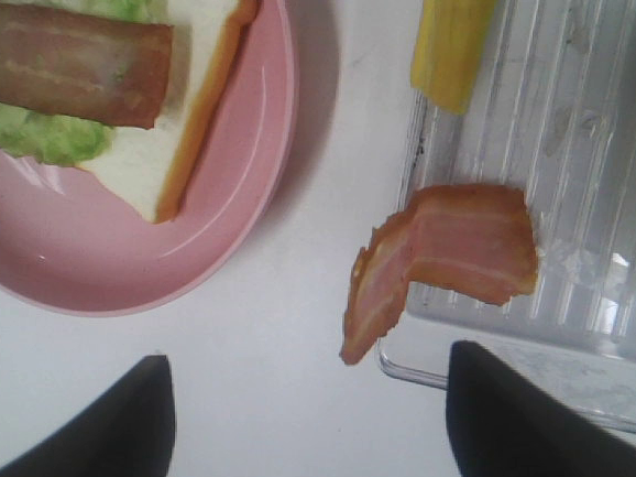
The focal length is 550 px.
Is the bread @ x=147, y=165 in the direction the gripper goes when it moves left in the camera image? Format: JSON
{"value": "yes"}

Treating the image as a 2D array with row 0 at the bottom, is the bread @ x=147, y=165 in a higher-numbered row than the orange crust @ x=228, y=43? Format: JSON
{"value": "no"}

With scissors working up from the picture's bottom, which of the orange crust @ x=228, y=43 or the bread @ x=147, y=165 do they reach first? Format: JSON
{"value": "the bread"}

